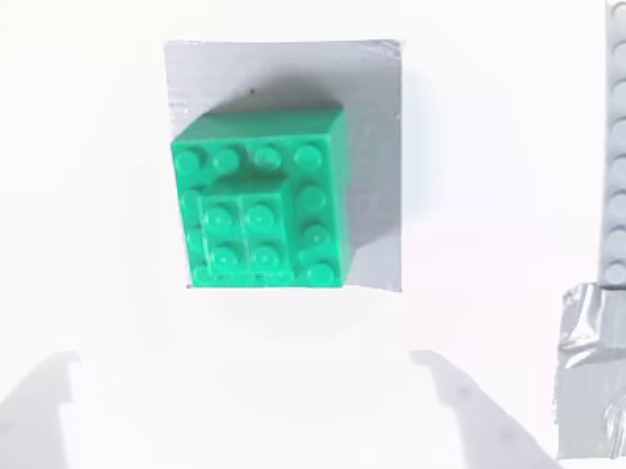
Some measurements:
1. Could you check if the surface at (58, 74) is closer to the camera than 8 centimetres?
no
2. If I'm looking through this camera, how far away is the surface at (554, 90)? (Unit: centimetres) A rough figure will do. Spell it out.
seventeen centimetres
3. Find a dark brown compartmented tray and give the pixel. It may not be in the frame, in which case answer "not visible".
not visible
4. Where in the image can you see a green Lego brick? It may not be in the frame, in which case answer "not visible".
(261, 195)
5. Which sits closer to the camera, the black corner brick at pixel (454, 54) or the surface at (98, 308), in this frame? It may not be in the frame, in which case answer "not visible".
not visible
